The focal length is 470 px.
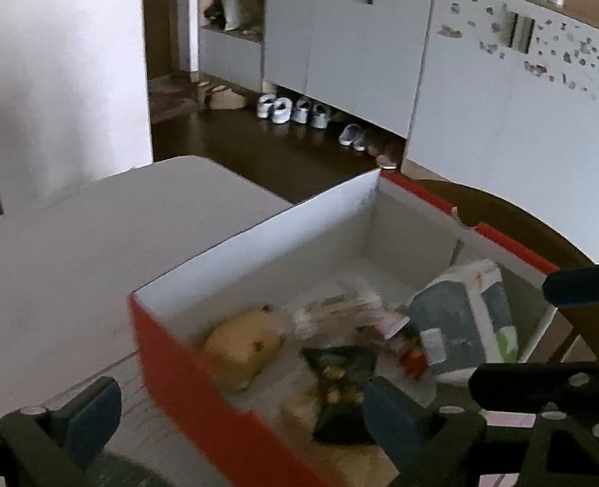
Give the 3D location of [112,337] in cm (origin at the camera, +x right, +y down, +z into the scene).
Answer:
(-16.5, 8.3, 38.9)

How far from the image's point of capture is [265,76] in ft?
8.557

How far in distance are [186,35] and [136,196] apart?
2.693 metres

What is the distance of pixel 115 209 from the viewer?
54.1cm

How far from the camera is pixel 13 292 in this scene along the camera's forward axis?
0.411 metres

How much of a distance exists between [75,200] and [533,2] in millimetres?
1721

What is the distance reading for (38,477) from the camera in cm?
6.4

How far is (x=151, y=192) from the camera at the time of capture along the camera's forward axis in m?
0.576

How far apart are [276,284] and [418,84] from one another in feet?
5.943

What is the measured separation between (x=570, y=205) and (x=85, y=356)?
186.1 cm

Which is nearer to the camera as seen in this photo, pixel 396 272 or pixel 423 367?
pixel 423 367

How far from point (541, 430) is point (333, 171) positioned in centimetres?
219.1

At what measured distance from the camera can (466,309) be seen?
1.246ft

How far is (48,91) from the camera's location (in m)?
1.057

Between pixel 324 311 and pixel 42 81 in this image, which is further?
pixel 42 81

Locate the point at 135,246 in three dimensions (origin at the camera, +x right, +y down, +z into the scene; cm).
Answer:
(-17.7, 0.2, 48.9)

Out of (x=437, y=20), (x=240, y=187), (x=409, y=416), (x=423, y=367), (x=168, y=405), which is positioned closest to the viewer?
(x=409, y=416)

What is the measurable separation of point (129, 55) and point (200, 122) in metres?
1.387

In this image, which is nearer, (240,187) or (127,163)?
(240,187)

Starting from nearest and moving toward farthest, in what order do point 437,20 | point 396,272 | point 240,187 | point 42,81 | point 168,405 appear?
point 168,405
point 396,272
point 240,187
point 42,81
point 437,20

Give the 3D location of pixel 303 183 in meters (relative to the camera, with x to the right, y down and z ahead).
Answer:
(0.020, -0.268, 2.119)

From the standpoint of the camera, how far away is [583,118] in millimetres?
1507

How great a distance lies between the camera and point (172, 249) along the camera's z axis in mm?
493
